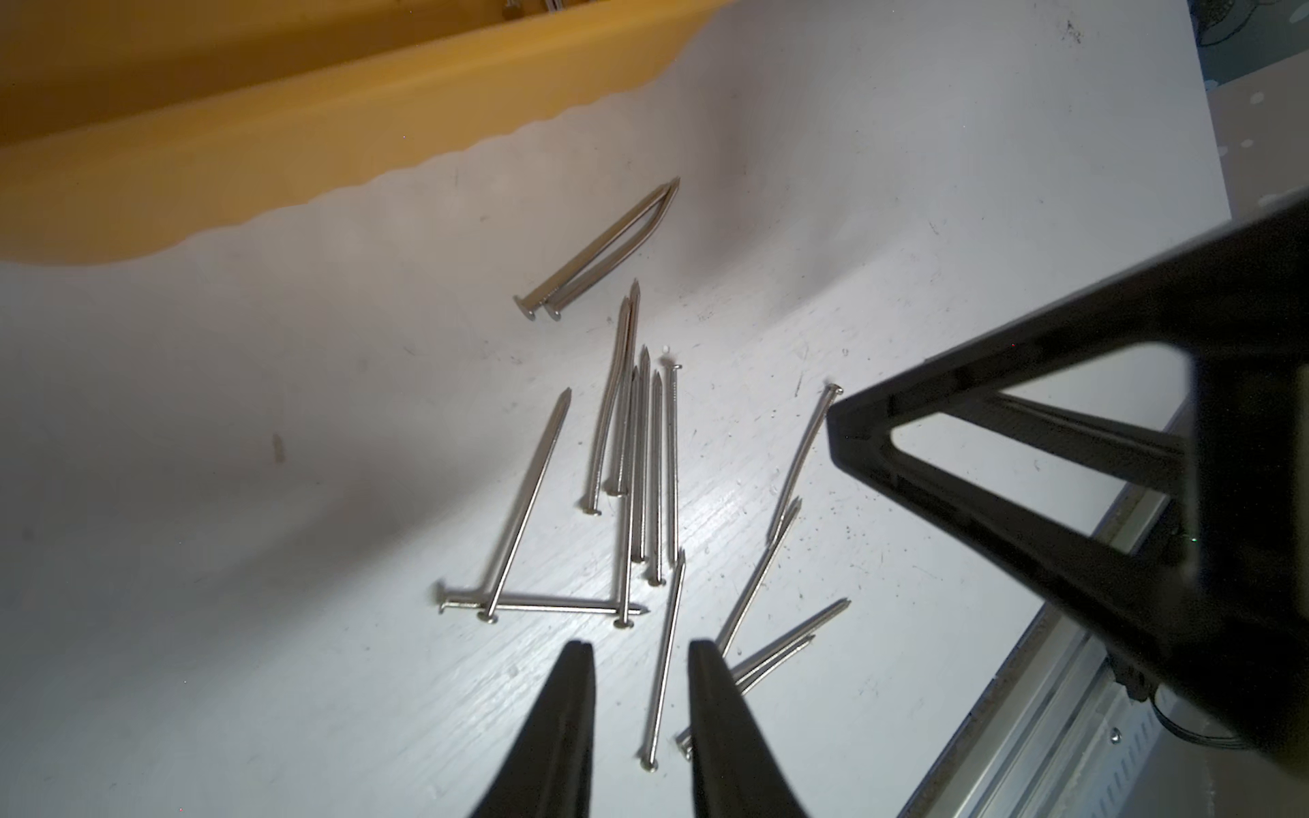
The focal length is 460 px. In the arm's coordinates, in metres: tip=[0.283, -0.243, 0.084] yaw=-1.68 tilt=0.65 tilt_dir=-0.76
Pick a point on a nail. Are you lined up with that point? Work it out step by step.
Nail: pixel (529, 492)
Where the gripper would land, going straight down: (560, 561)
Gap right in the image ~ -0.012 m
Gap up in the image ~ 0.023 m
Image right, in the arm's axes = (cos(yaw), sin(yaw)) = (cos(-1.68), sin(-1.68)) = (-0.109, -0.994)
Image up, in the arm's axes = (-sin(yaw), cos(yaw)) = (0.994, -0.109)
Move = gap right * image right + gap up * image up = -0.012 * (-0.109, -0.994) + 0.023 * (0.994, -0.109) = (0.024, 0.009) m
New position = tip + move = (0.283, -0.243) + (0.024, 0.009) = (0.307, -0.234) m
Length of the move = sqrt(0.024**2 + 0.009**2) = 0.026 m
Lined up (within 0.02 m)? 0.026 >= 0.02, so no
